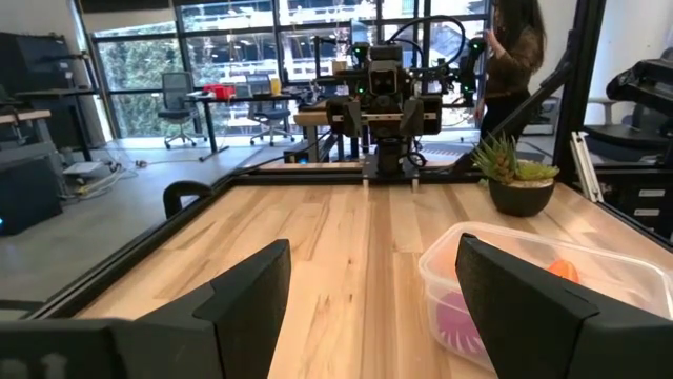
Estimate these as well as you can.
Aligning the claw with the orange toy carrot in the gripper's own frame takes 7 in to the right and 4 in down.
The fingertips would draw even with the orange toy carrot after a forward move of 7 in.
